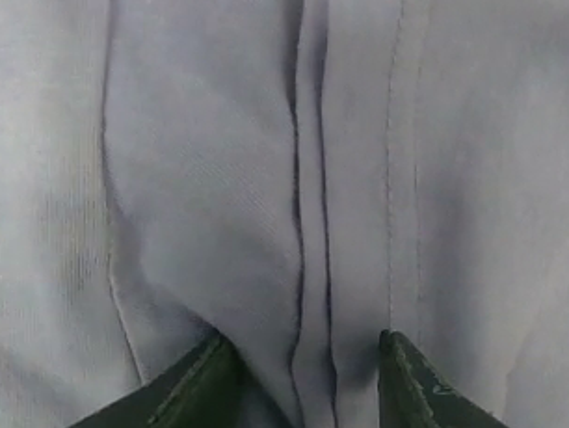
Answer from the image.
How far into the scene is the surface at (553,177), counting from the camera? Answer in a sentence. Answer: Looking through the camera, the surface at (553,177) is about 15.6 cm away.
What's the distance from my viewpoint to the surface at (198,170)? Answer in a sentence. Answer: In camera coordinates, the surface at (198,170) has a depth of 14.2 cm.
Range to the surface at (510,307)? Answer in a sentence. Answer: The distance from the camera to the surface at (510,307) is 16.1 cm.
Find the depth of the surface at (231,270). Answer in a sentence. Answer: The camera depth at the surface at (231,270) is 14.6 cm.
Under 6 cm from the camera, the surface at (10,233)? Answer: no
